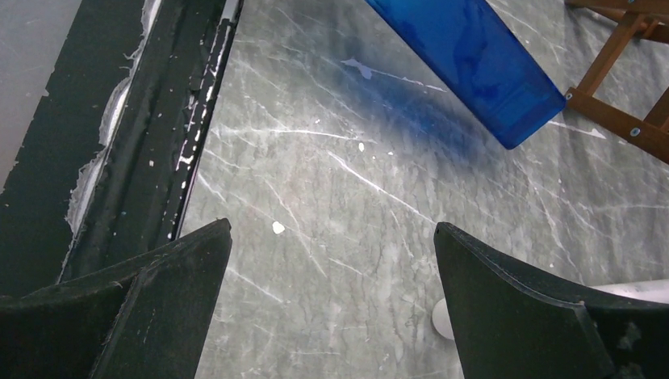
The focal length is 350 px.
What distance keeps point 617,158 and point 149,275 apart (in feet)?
1.63

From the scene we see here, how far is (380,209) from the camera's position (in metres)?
0.32

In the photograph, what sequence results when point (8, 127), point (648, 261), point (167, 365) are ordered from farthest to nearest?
point (648, 261), point (8, 127), point (167, 365)

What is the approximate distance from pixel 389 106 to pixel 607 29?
0.35m

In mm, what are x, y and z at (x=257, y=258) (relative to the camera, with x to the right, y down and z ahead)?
(-61, 55, 280)

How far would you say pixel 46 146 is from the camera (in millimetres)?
260

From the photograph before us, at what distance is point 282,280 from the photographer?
0.920 ft

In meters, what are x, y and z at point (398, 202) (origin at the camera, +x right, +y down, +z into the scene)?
(0.059, 0.012, 0.321)

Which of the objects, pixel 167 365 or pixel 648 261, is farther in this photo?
pixel 648 261

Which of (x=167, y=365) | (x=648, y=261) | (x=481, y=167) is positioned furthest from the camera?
(x=648, y=261)

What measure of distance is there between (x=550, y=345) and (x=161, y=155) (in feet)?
0.94

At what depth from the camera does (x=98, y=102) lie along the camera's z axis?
0.905ft

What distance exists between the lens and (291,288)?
0.920 feet

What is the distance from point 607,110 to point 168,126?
0.41 meters

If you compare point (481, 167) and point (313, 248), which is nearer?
point (313, 248)

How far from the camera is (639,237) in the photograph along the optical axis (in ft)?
1.25

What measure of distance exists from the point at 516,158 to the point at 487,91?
0.394 feet

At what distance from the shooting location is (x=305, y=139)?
0.31 m

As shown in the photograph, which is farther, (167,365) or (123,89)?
(123,89)

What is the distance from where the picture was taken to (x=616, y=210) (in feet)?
1.25

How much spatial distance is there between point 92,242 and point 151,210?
0.142 feet

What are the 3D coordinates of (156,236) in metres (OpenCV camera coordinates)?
(-0.133, 0.035, 0.266)

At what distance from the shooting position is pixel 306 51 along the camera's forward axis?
0.34 metres
